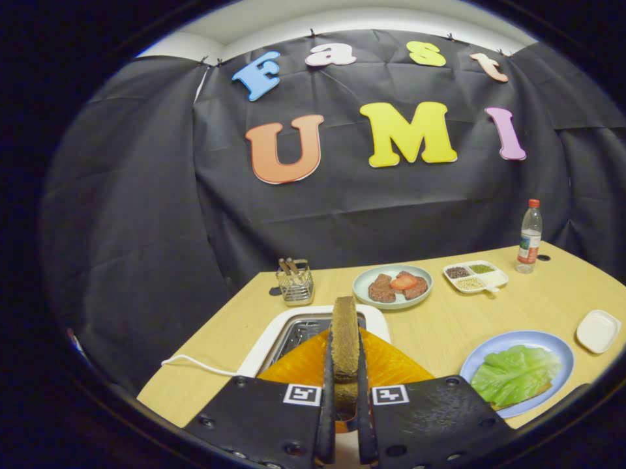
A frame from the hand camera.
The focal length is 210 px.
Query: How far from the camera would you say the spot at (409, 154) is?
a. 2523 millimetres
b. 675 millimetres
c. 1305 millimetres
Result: b
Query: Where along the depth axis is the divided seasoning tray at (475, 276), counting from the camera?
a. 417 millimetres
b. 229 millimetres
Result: a
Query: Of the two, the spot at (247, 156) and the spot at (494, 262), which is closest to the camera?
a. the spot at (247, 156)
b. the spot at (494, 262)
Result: b
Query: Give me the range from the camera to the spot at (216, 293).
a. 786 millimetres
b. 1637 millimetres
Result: a
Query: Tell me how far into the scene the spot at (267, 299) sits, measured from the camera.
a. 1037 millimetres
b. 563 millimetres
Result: b
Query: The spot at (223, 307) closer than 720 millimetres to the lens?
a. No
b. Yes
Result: b
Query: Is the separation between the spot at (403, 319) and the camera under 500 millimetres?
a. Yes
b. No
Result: a
